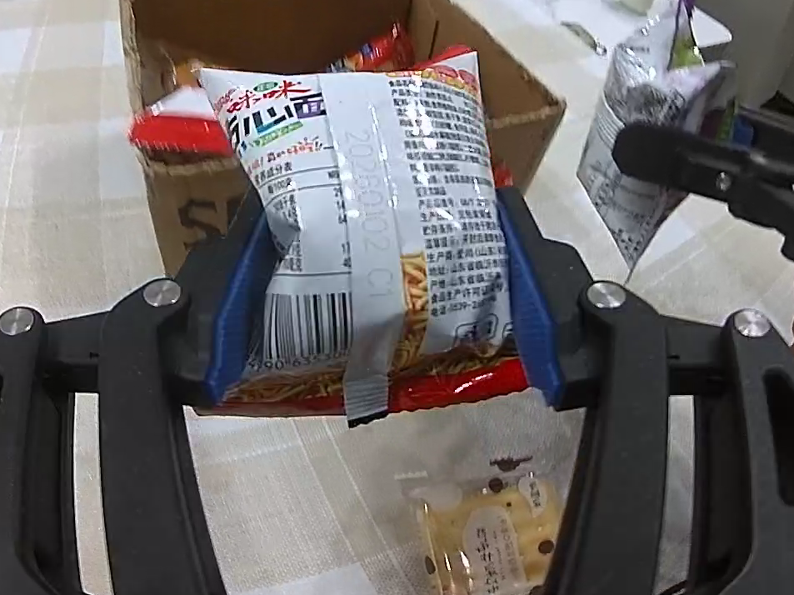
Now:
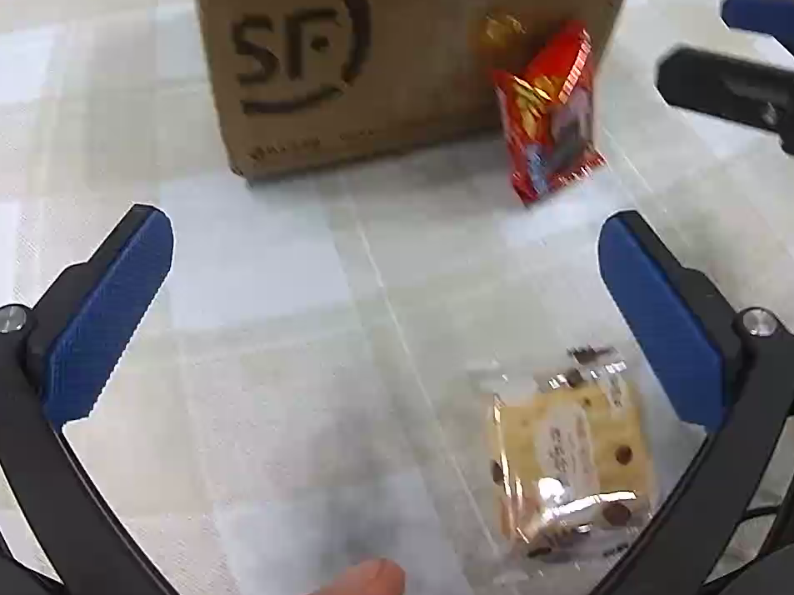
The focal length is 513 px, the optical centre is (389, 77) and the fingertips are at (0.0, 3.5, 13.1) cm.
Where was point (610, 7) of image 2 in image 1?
[533, 160]
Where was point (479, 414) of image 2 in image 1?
[410, 517]
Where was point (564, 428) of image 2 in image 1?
[489, 528]
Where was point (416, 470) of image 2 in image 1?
[357, 565]
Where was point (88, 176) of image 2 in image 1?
[39, 295]
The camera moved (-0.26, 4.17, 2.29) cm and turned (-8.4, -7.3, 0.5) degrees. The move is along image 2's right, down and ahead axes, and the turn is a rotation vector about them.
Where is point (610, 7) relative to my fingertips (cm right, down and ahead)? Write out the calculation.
Match in image 1: (533, 160)
Lens distortion: too large to triangulate
Depth by eye ~ 28.7 cm
Right of the camera ~ 13.3 cm
Down from the camera ~ -4.2 cm
Offset = (right, down, depth) - fingertips = (13.3, -4.2, 28.7) - (0.0, 3.5, 13.1) = (13.3, -7.7, 15.6) cm
Is that point where the fingertips would close? no
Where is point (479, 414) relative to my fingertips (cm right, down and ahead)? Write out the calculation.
Match in image 1: (410, 517)
Lens distortion: too large to triangulate
Depth by eye ~ 20.4 cm
Right of the camera ~ 4.3 cm
Down from the camera ~ 16.1 cm
Offset = (right, down, depth) - fingertips = (4.3, 16.1, 20.4) - (0.0, 3.5, 13.1) = (4.3, 12.6, 7.3) cm
Is that point where the fingertips would close? no
